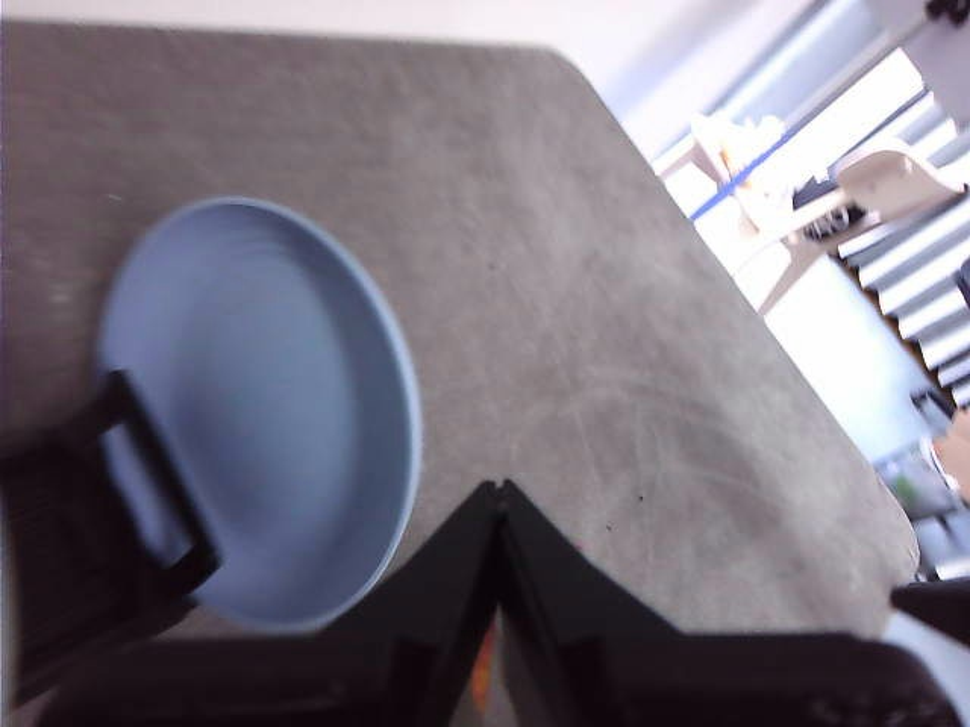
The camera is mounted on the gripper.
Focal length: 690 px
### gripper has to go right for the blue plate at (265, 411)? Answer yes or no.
no

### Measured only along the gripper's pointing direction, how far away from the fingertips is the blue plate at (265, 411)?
Estimated 21.4 cm.

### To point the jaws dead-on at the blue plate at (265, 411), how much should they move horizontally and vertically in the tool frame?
You'd move 11.8 cm to the left and 7.3 cm down.

